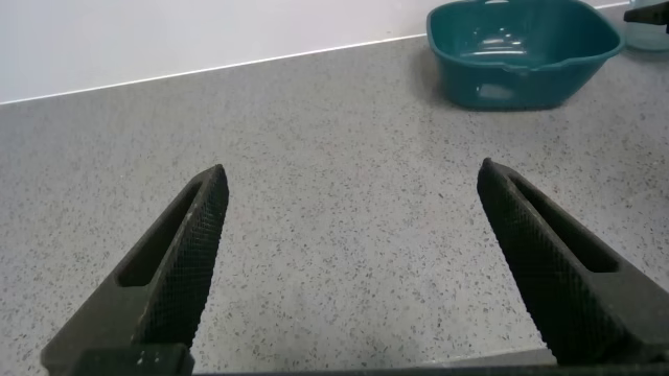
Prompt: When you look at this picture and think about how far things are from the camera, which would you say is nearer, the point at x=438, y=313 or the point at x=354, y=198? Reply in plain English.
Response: The closer one is the point at x=438, y=313.

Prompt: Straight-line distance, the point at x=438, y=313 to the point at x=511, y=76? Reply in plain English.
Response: Around 0.283 m, point to point.

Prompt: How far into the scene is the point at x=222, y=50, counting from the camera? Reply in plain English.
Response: It's about 0.576 m away.

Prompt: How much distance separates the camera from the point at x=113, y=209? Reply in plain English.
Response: Somewhere near 0.381 m.

